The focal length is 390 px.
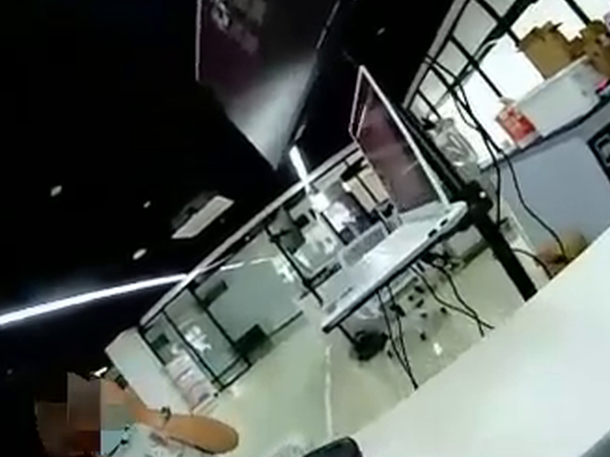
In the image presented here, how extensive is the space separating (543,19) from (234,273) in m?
5.020

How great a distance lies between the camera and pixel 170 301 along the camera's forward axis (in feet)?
17.802

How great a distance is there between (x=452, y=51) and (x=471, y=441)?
5441mm

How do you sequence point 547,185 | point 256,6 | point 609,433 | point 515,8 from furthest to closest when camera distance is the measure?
point 515,8, point 547,185, point 256,6, point 609,433

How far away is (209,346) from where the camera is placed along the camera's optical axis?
5.337m

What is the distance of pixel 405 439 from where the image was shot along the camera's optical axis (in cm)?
32.2

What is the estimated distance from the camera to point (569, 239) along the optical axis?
194.9cm

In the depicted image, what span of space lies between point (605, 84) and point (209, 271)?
513.2 centimetres

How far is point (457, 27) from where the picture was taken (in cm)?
427.6

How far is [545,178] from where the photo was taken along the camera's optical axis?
190.8 cm

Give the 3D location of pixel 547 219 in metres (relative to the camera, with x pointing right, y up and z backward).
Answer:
(1.463, 0.115, -2.069)

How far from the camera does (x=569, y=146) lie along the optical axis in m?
1.627

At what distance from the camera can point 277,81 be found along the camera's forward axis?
0.694 metres

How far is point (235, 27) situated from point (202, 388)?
532.9cm

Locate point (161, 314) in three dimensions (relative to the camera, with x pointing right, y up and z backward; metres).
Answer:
(-2.137, -1.181, -5.400)

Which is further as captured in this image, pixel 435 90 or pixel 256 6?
pixel 435 90

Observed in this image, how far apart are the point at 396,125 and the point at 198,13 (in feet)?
1.636

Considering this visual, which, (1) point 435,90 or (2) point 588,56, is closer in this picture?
(2) point 588,56

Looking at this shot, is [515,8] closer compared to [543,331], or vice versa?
[543,331]

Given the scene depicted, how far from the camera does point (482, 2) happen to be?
3640mm

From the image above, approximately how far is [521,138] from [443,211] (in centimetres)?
191.4

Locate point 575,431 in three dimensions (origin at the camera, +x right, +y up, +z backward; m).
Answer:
(0.170, -0.121, -0.177)

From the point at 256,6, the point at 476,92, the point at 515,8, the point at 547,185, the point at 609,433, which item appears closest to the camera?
the point at 609,433
